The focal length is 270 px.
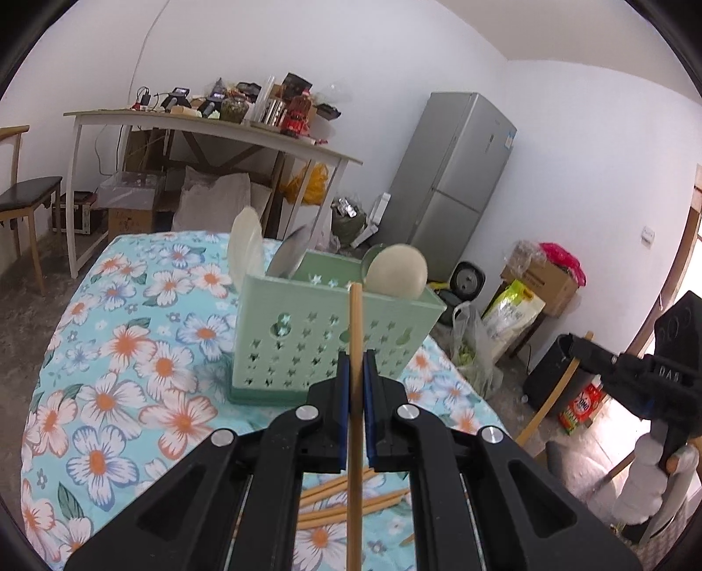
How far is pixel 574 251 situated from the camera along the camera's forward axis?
1354 millimetres

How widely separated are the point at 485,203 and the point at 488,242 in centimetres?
32.9

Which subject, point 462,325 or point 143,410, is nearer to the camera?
point 143,410

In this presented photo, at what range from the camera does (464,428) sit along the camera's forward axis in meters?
0.297

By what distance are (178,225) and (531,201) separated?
91.41 inches

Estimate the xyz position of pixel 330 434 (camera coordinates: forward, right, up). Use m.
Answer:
(0.072, -0.006, -0.041)

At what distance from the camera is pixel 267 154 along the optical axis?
1.546 metres

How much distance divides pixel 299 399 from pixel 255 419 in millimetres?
50

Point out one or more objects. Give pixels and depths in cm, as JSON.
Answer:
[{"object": "chopstick", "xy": [354, 334], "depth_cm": 11.8}, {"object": "green caddy", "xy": [325, 338], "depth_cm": 21.6}]

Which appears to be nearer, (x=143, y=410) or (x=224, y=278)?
(x=143, y=410)

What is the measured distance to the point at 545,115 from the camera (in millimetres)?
1454

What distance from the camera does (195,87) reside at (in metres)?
1.255

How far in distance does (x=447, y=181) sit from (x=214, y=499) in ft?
6.704

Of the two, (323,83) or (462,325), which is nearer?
(462,325)

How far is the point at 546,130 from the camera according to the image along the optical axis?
4.840ft

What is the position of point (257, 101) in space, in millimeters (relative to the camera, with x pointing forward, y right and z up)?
(1005, -456, 943)

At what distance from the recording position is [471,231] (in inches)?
82.11

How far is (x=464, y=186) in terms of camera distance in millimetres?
1801
